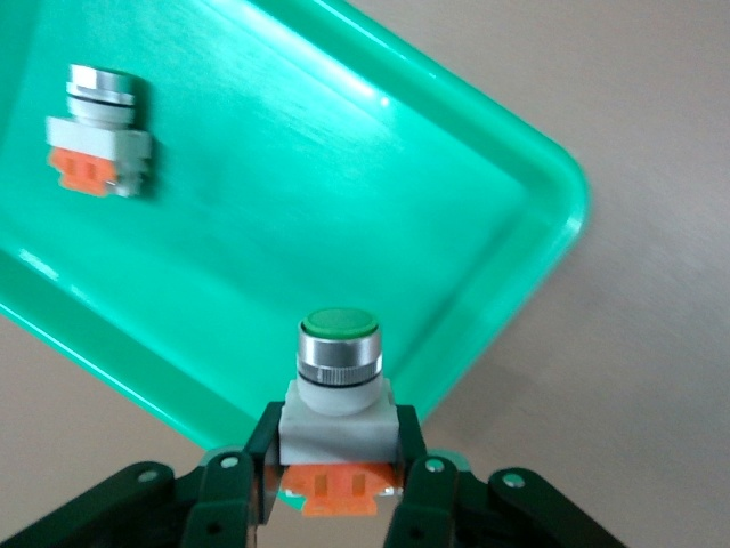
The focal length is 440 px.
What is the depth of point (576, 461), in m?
0.26
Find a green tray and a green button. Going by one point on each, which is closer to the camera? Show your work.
Green tray: at (333, 171), depth ≈ 23.3 cm
Green button: at (335, 324), depth ≈ 13.9 cm
Comparison: 13.9 < 23.3
Closer: green button
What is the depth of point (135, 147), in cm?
23.3
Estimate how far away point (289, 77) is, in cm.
22.2
